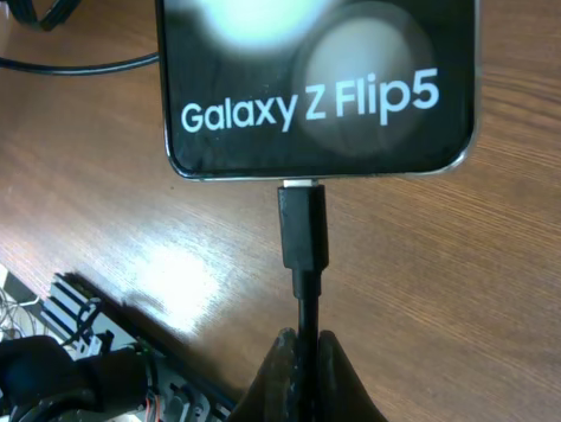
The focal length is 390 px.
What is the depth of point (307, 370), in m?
0.08
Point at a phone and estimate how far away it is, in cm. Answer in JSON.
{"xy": [320, 84], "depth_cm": 7.3}
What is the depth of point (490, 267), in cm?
28.9
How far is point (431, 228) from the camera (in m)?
0.31
